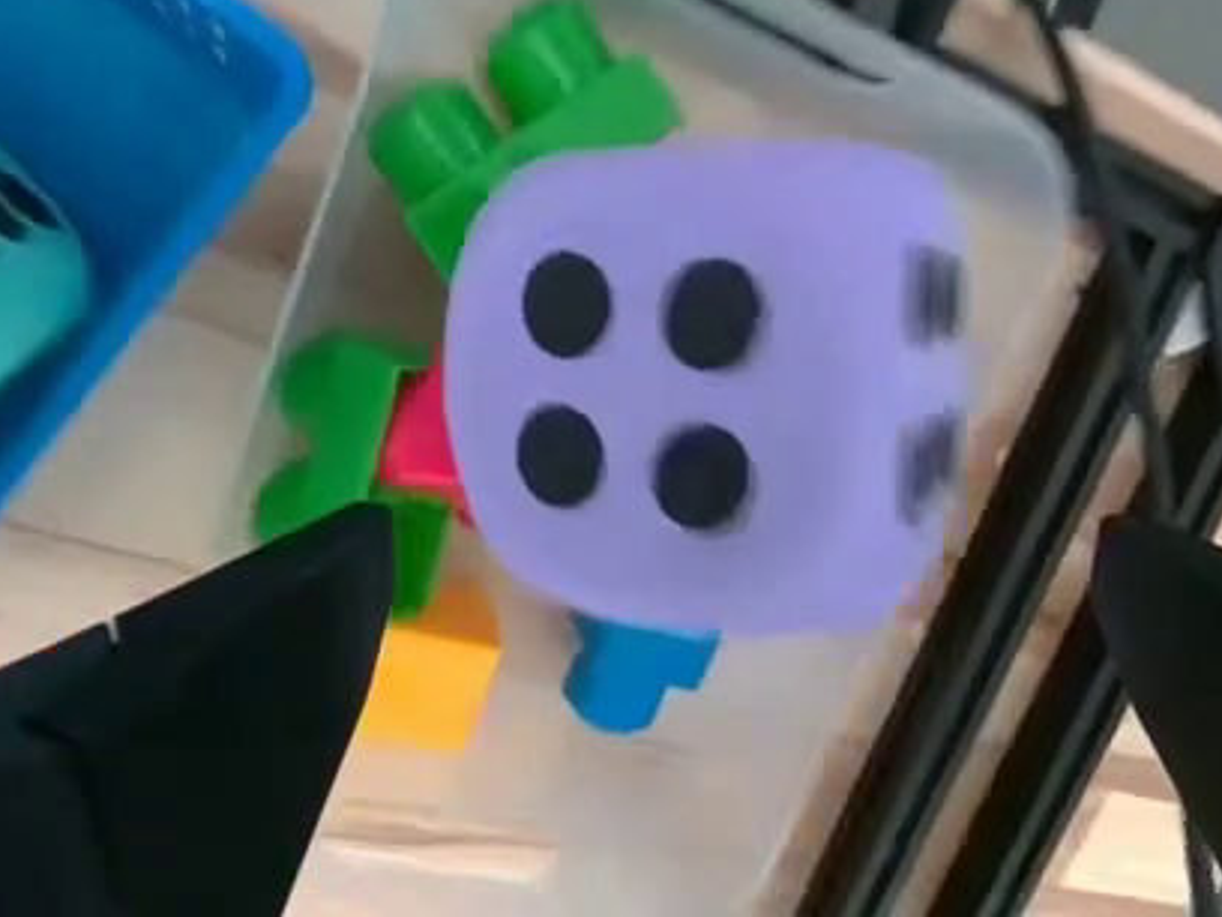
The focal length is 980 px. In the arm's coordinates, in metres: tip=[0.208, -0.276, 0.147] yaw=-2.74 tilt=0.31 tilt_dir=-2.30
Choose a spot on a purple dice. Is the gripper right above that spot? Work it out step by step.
Purple dice: at (702, 421)
Where the gripper would land: (640, 431)
Gap right in the picture ≈ 0.008 m
Gap up in the picture ≈ 0.003 m
Picture right, in the arm's axes = (cos(yaw), sin(yaw)) = (cos(-2.74), sin(-2.74)) = (-0.920, -0.391)
Picture up, in the arm's axes = (-sin(yaw), cos(yaw)) = (0.391, -0.920)
Move = gap right × picture right + gap up × picture up = 0.008 × (-0.920, -0.391) + 0.003 × (0.391, -0.920) = (-0.006, -0.006) m
Target = tip + move = (0.208, -0.276) + (-0.006, -0.006) = (0.202, -0.282) m
Distance to move = √((-0.006)² + (-0.006)²) = 0.008 m
Lined up (within 0.02 m)? 0.008 < 0.02, so yes
